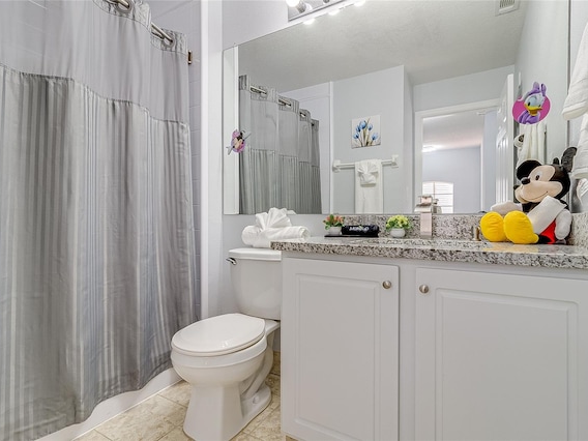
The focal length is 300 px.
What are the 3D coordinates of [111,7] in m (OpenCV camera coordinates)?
(-0.85, -0.99, 1.44)

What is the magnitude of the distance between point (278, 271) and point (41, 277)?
0.97 meters

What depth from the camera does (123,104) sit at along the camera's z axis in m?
1.46

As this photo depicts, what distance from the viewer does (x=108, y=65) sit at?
1.43 metres

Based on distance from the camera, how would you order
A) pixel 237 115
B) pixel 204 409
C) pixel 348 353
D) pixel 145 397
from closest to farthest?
pixel 348 353, pixel 204 409, pixel 145 397, pixel 237 115

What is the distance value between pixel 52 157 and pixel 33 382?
0.85 m

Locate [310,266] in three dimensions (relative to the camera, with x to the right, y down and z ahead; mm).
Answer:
(60, 170, 1122)

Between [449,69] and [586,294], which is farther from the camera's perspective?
[449,69]

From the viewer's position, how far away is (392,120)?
152cm

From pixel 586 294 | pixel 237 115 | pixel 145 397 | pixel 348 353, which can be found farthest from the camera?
pixel 237 115

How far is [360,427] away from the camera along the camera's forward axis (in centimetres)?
103

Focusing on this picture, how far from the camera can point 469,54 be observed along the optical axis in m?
1.37

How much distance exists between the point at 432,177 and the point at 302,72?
0.96m

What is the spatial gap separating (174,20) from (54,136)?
131cm

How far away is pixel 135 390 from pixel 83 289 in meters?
0.59

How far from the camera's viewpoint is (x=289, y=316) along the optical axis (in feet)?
3.83

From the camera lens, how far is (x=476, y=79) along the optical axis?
1364mm

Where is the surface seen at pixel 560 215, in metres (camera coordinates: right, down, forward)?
(0.88, -0.02, 0.99)

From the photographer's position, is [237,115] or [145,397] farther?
[237,115]

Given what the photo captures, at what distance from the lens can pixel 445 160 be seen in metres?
1.43

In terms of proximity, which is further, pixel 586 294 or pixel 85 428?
pixel 85 428

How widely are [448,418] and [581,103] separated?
916 millimetres

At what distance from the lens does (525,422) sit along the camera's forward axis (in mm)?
794
